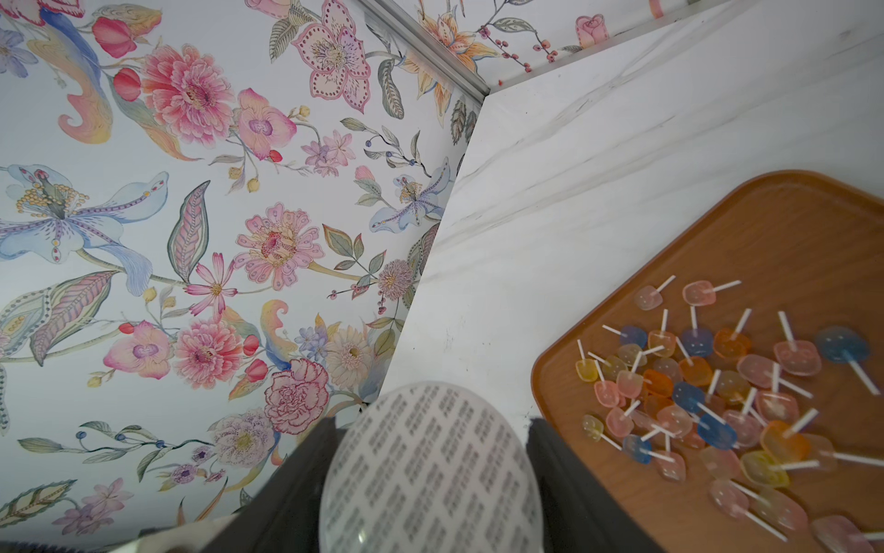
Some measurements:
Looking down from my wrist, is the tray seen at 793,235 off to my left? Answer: No.
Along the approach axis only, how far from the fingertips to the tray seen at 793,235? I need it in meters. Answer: 0.166 m.
